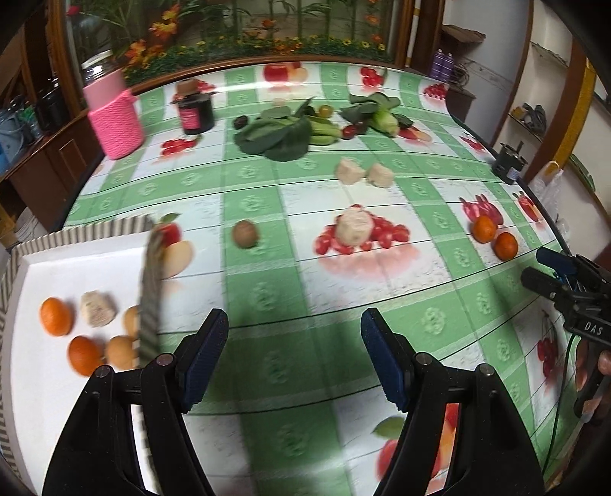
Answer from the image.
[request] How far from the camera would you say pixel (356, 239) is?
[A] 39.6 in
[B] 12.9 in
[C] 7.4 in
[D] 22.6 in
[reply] [C]
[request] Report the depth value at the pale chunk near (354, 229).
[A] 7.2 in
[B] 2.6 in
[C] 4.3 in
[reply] [A]
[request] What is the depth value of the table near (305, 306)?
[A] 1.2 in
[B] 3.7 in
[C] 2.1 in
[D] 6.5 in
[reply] [D]
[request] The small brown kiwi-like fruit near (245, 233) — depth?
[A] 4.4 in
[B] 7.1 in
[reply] [B]
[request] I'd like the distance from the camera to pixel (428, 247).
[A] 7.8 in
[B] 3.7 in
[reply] [A]
